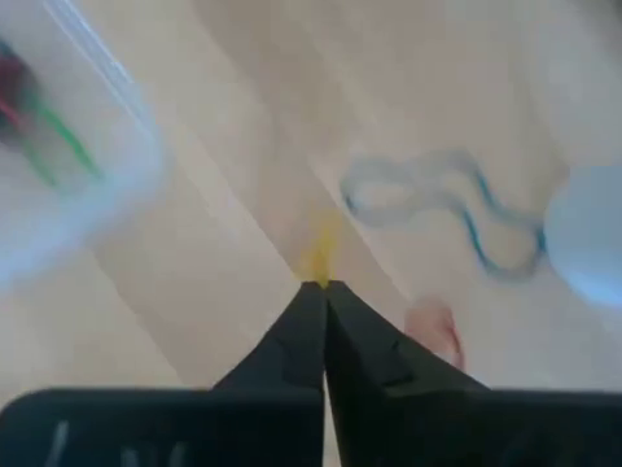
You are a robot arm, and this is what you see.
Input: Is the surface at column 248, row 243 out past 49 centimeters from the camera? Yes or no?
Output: no
